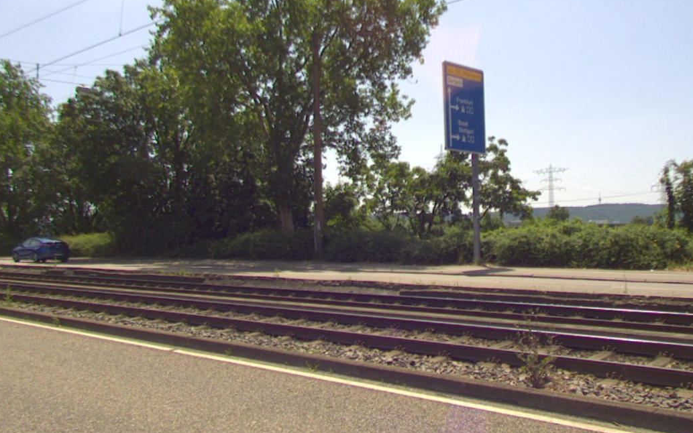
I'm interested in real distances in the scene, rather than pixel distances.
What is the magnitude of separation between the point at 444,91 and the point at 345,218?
14.5 meters

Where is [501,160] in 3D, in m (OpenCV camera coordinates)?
(8.63, -3.01, 36.70)

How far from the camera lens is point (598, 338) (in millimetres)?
8553

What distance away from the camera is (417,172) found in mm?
40744

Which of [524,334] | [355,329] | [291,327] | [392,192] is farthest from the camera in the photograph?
[392,192]

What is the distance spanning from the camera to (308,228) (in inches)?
1586

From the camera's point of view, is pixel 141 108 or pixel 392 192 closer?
pixel 141 108

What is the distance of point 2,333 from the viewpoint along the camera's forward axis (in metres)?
11.6

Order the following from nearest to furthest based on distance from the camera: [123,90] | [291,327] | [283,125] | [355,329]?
[355,329] → [291,327] → [283,125] → [123,90]

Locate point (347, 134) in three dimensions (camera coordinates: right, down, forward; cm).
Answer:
(9, -449, 3776)

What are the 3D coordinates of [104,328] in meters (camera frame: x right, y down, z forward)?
(-3.88, 1.76, 11.00)

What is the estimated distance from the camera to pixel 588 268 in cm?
2382

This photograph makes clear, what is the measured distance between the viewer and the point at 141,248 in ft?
144

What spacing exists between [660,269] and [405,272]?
9134mm

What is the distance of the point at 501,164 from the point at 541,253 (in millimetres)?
11100

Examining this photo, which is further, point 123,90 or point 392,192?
point 392,192

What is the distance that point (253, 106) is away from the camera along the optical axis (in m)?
36.4

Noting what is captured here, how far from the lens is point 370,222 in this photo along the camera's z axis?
1677 inches

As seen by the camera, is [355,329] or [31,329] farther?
[31,329]

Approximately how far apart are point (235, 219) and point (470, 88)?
1847cm

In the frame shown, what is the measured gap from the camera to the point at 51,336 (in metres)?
10.6

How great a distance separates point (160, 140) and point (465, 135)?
84.8 ft

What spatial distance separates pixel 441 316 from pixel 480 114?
17226mm
